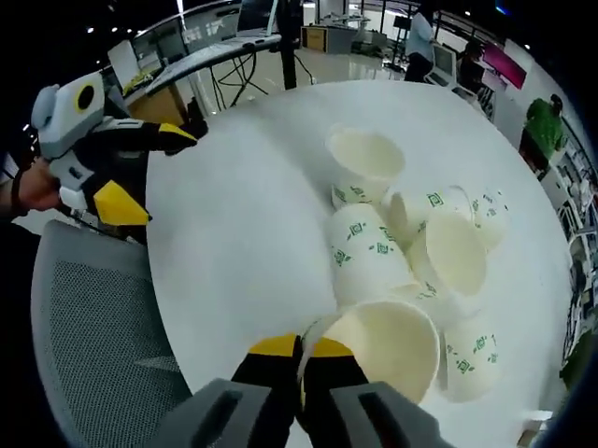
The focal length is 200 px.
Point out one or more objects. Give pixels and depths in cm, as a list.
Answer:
- upright cup [364,163]: 16.0 cm
- fallen cup [360,261]: 13.9 cm

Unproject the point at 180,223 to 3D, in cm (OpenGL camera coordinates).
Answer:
(-16.0, 1.7, -22.4)

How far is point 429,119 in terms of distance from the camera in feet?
1.070

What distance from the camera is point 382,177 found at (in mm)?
146

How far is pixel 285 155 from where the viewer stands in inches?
10.41

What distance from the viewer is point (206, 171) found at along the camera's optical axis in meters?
0.262

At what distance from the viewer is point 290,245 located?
0.673 feet

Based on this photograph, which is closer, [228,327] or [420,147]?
[228,327]

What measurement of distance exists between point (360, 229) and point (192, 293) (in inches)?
7.28

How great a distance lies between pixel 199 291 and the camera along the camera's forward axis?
0.610 feet

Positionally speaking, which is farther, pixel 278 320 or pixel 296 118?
pixel 296 118

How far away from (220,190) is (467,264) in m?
0.290

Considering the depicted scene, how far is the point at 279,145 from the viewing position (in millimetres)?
276

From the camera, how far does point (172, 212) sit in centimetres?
23.3

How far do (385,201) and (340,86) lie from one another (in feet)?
1.247

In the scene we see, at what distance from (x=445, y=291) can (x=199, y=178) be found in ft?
1.070

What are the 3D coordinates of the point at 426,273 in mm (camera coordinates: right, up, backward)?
(94, -29, -123)

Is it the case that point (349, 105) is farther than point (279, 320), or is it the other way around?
point (349, 105)
